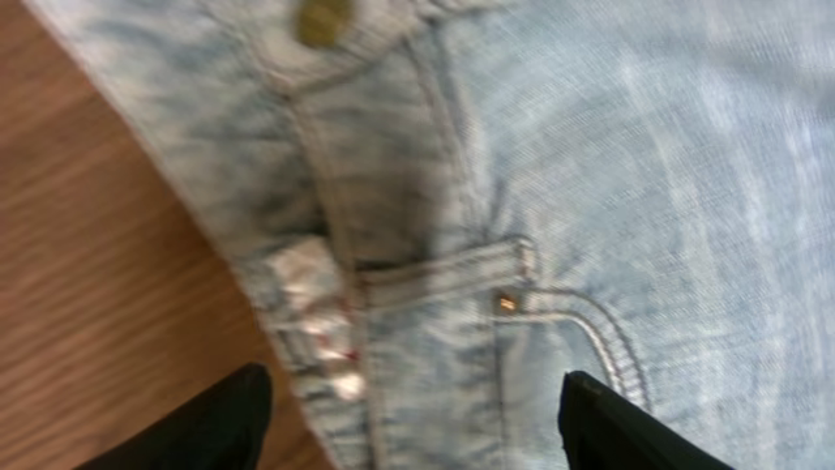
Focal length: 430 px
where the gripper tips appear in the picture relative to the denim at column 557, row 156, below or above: below
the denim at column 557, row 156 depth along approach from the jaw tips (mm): 60
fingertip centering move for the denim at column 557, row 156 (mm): 44 right, then 36 up
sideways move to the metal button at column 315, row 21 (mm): 29 left
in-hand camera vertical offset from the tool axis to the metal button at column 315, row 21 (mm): 74 up
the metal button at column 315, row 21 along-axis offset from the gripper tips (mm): 63
